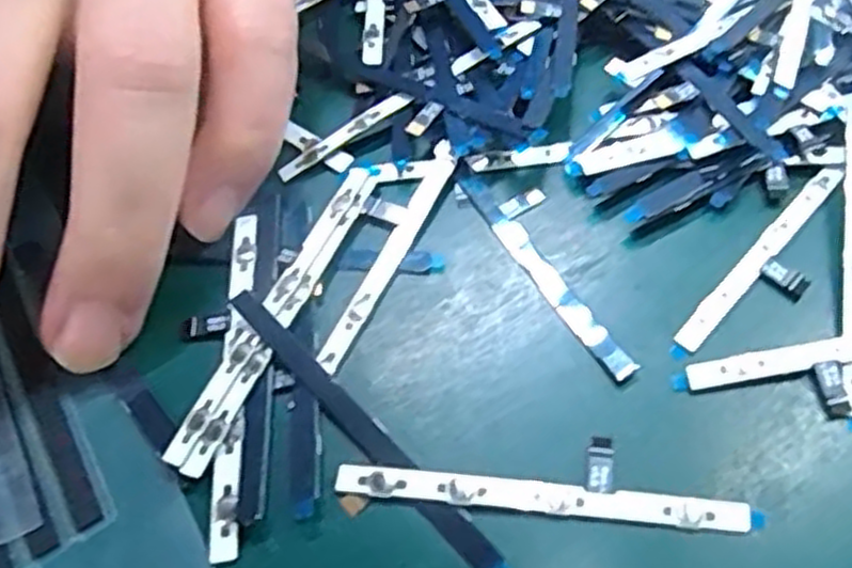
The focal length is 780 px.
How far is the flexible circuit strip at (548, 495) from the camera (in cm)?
11.4
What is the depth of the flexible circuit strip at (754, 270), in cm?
13.3
